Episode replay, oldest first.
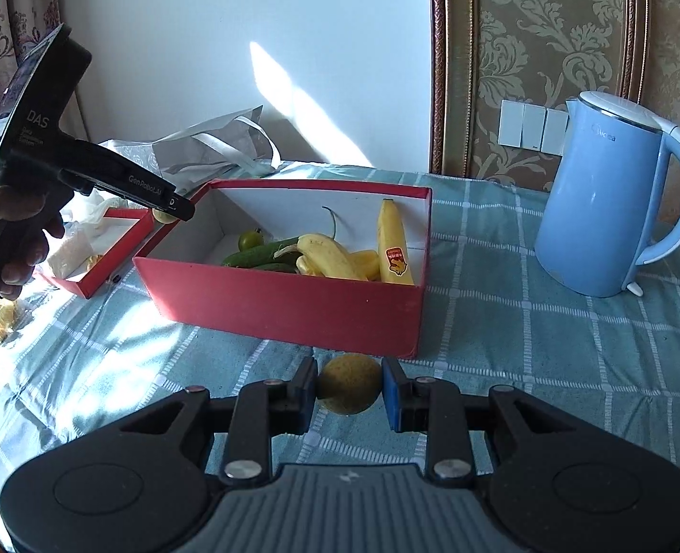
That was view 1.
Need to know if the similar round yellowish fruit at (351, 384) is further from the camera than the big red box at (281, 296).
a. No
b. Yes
a.
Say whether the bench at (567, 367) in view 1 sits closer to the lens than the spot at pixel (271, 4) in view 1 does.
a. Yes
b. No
a.
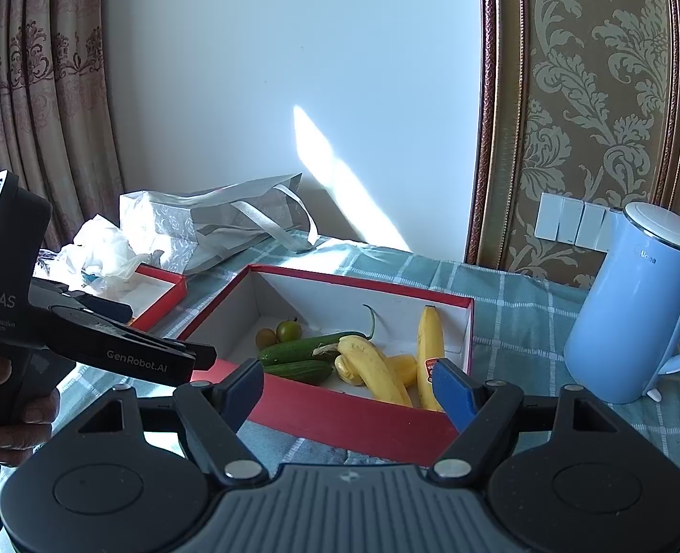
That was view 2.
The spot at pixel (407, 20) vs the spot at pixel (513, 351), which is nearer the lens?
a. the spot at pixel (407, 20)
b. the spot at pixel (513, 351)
b.
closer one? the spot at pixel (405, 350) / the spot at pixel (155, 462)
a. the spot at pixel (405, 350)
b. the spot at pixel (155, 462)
b.
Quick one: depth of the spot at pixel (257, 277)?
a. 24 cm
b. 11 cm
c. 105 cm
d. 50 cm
d.
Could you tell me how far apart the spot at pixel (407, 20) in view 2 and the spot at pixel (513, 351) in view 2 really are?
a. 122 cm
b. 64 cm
b.
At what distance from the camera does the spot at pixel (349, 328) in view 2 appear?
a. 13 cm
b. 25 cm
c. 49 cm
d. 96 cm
c.
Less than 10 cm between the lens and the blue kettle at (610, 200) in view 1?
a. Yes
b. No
b.
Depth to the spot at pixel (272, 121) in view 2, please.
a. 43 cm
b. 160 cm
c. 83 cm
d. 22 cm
c.
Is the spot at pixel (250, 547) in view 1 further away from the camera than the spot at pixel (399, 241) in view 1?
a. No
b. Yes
a.
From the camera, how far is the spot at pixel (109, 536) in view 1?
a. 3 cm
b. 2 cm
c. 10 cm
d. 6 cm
a.
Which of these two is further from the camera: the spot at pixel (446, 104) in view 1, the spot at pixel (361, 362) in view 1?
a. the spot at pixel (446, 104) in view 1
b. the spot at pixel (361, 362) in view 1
a.
